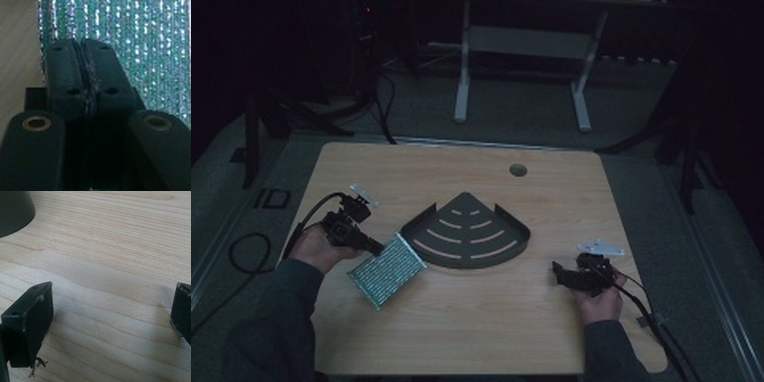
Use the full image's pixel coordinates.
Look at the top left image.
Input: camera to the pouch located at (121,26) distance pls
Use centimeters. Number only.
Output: 14.4
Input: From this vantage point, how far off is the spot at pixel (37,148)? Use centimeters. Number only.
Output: 6.6
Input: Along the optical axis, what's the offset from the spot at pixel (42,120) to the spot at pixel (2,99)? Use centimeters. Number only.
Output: 10.3
